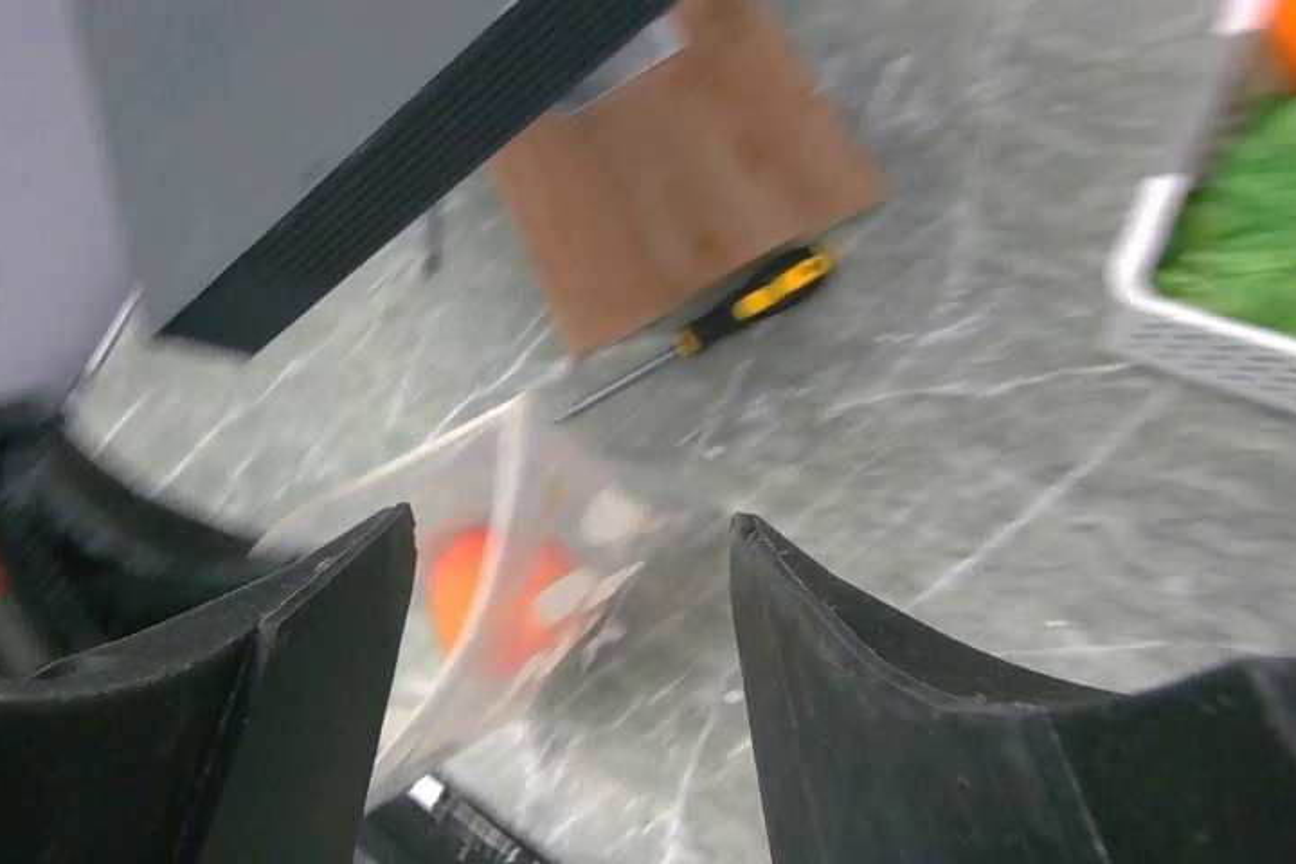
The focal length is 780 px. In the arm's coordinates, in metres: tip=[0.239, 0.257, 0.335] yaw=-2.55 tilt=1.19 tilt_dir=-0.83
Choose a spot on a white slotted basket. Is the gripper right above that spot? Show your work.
White slotted basket: pixel (1269, 368)
Spot straight below the gripper: (785, 618)
Gap right in the picture ~ 0.233 m
Gap up in the picture ~ 0.105 m
Picture right, in the arm's axes = (cos(yaw), sin(yaw)) = (cos(-2.55), sin(-2.55)) = (-0.830, -0.558)
Picture up, in the arm's axes = (-sin(yaw), cos(yaw)) = (0.558, -0.830)
Move = gap right * picture right + gap up * picture up = 0.233 * (-0.830, -0.558) + 0.105 * (0.558, -0.830) = (-0.135, -0.217) m
Target = tip + move = (0.239, 0.257) + (-0.135, -0.217) = (0.104, 0.040) m
Length of the move = sqrt((-0.135)**2 + (-0.217)**2) = 0.256 m
Lined up (within 0.02 m)? 0.256 >= 0.02, so no
